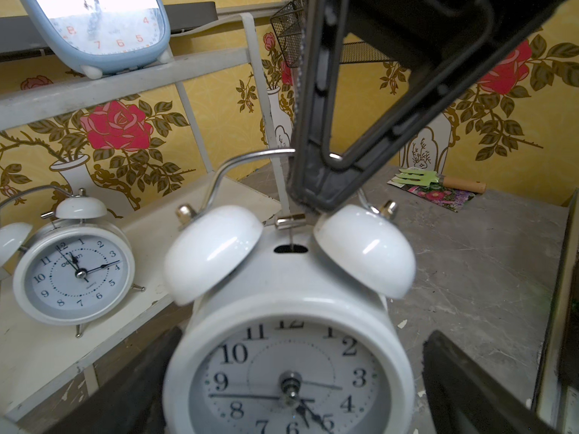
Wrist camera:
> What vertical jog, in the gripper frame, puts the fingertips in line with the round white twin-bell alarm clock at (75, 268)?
51mm down
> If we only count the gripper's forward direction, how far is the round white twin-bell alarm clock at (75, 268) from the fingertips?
roughly 98mm
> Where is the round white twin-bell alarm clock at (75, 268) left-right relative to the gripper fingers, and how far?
181mm to the left
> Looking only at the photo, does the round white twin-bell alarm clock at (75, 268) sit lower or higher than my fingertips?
higher
